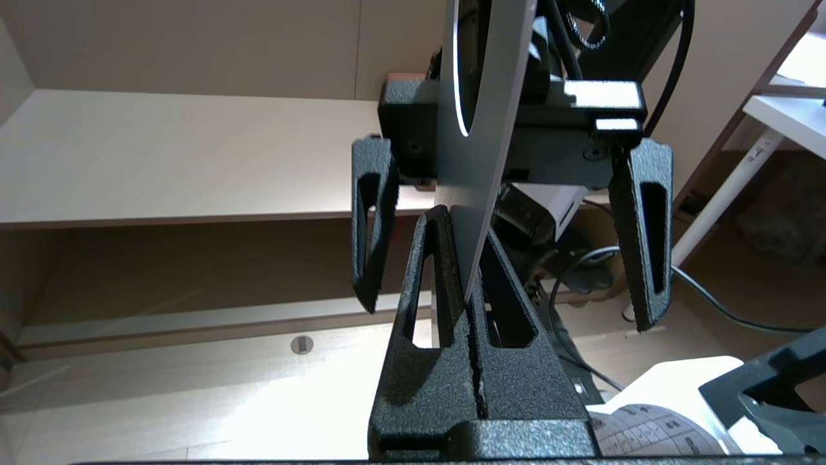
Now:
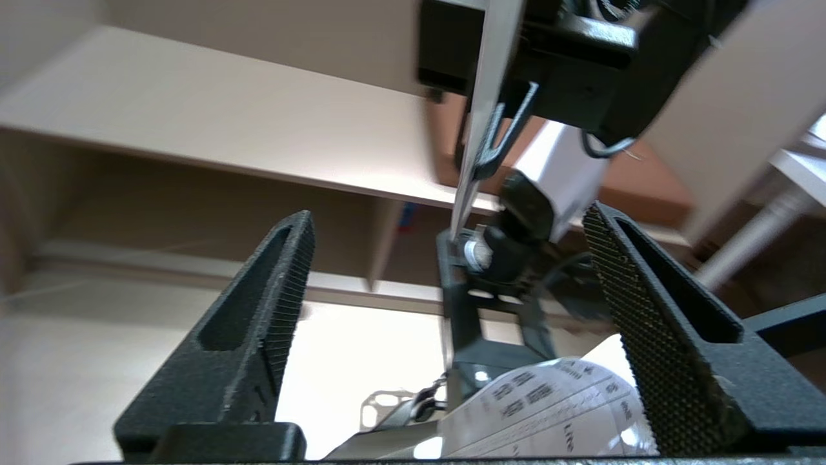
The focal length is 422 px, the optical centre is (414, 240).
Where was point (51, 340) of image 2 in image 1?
[51, 433]
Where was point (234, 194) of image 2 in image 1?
[211, 237]
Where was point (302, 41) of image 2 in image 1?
[249, 68]
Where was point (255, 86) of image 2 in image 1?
[210, 125]
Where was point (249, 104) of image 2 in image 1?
[208, 147]
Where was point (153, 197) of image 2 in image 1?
[127, 258]
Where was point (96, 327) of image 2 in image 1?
[97, 408]
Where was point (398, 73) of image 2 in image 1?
[354, 83]
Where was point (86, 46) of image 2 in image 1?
[19, 117]
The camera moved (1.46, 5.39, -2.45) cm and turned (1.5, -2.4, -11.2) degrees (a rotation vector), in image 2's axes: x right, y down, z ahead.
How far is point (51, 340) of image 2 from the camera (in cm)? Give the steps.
In image 1: (51, 433)
Lens distortion: small
With the camera's turn undone = (51, 433) rotated by (-1.5, 2.4, 11.2) degrees = (47, 368)
Parallax in y = 368 − 340 = 28 px
Pixels from centre = 368 − 240 = 128 px
Depth = (focal length × move down − pixels from centre × move ahead) ÷ parallax = (422 × 5.39 − 128 × (-2.45)) ÷ 28 = (2274.58 − (-313.6)) ÷ 28 = 2588.18 ÷ 28 = 92.4 cm
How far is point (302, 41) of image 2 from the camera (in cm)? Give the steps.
In image 1: (249, 68)
Lens distortion: small
With the camera's turn undone = (249, 68) rotated by (-1.5, 2.4, 11.2) degrees = (305, 57)
Parallax in y = 57 − 41 = 16 px
Pixels from centre = 57 − 240 = -183 px
Depth = (focal length × move down − pixels from centre × move ahead) ÷ parallax = (422 × 5.39 − (-183) × (-2.45)) ÷ 16 = (2274.58 − 448.35) ÷ 16 = 1826.23 ÷ 16 = 114.1 cm
